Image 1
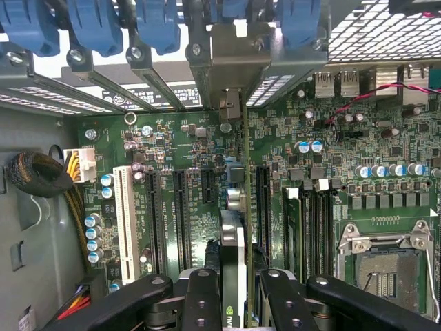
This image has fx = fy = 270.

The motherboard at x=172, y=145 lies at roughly 7.9 inches from the camera.
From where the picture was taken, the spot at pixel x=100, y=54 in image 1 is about 3.4 inches away.
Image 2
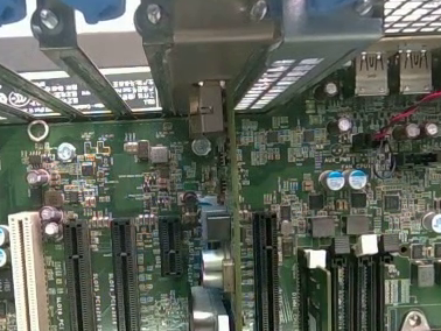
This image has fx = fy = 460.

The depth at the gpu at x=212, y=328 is 4.9 inches.
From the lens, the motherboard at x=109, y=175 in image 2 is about 7.8 inches away.
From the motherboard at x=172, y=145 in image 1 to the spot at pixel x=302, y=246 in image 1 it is 5.0 inches.
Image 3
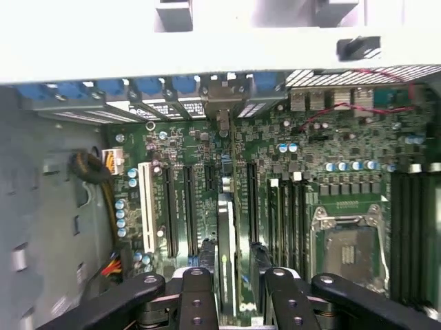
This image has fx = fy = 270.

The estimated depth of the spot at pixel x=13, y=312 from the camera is 5.6 inches.
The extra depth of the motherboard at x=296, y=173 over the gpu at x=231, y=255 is 2.2 inches.
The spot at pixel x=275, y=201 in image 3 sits 10.5 inches from the camera.
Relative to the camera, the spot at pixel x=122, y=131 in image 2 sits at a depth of 7.8 inches.
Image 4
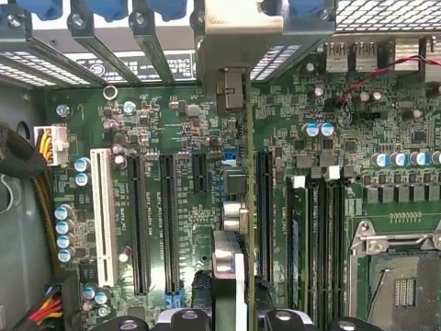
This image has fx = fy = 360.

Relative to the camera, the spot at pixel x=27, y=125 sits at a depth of 8.4 inches.
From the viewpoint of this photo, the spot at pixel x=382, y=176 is 9.4 inches away.
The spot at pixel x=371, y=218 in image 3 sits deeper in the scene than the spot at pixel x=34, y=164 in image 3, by 4.2 inches.
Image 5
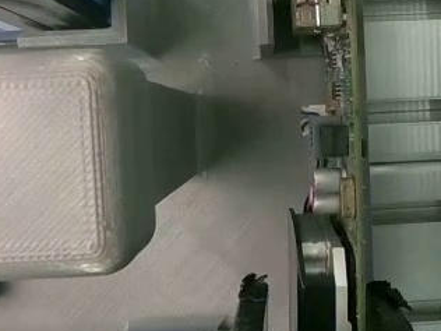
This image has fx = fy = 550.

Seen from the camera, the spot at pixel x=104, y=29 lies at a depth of 6.7 inches.
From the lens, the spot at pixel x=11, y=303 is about 8.7 inches away.
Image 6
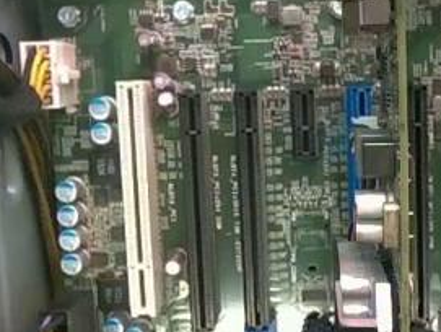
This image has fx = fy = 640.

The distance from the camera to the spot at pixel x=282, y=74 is 9.4 inches.
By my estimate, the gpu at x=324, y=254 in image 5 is 5.3 inches from the camera.
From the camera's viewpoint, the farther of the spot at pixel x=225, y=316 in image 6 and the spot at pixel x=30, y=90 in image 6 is the spot at pixel x=225, y=316 in image 6.
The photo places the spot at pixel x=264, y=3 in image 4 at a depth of 4.7 inches.
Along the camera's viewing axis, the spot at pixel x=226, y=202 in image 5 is 8.3 inches out.
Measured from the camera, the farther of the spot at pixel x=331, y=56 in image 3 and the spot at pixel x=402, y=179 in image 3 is the spot at pixel x=402, y=179 in image 3.
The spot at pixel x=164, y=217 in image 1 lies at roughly 8.1 inches from the camera.
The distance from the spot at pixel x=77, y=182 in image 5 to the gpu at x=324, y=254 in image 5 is 3.2 inches.
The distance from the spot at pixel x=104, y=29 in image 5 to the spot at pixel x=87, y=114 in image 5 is 4.3 inches.
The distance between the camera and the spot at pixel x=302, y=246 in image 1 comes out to 8.2 inches.
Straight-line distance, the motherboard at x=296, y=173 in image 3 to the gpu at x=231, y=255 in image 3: 4.0 inches.
